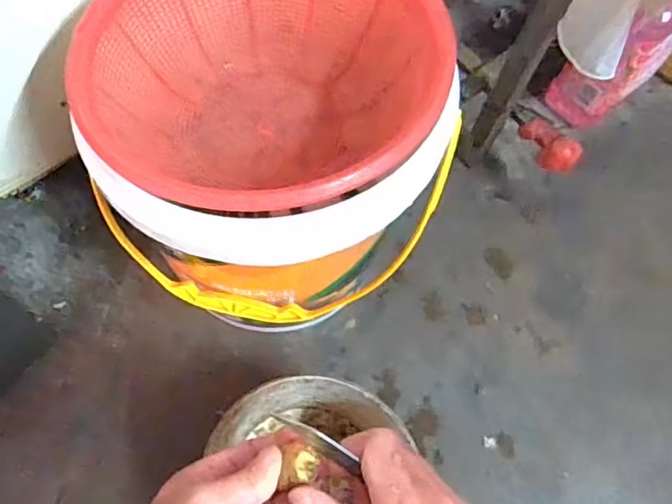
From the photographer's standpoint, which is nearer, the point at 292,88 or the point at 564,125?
the point at 292,88

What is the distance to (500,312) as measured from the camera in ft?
2.50

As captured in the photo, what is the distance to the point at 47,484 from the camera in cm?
64.8

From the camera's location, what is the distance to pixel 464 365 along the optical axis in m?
0.73

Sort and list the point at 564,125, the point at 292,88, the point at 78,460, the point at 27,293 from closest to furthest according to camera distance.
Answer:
the point at 292,88 < the point at 78,460 < the point at 27,293 < the point at 564,125

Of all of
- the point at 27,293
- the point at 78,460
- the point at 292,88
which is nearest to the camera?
the point at 292,88

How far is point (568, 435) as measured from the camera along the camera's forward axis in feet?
2.34

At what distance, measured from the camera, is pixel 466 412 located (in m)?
0.71

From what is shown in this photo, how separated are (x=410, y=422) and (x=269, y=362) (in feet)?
0.60

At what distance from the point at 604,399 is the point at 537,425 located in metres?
0.09

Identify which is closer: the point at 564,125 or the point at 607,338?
the point at 607,338

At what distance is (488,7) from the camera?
3.182 ft

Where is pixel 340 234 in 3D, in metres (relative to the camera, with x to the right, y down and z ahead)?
(0.001, -0.015, 0.485)

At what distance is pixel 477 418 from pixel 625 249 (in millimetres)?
319

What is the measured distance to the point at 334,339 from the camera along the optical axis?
728 mm

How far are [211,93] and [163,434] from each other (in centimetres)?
42.0

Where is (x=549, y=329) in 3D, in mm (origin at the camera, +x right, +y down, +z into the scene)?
(263, 97, 762)

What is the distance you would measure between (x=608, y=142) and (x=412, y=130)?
56.6 cm

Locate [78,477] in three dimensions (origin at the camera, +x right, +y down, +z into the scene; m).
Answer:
(-0.313, 0.273, 0.661)

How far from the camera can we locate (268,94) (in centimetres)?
57.8

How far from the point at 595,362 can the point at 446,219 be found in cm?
24.9

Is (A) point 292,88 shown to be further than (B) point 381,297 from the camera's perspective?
No

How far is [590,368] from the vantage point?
0.75m
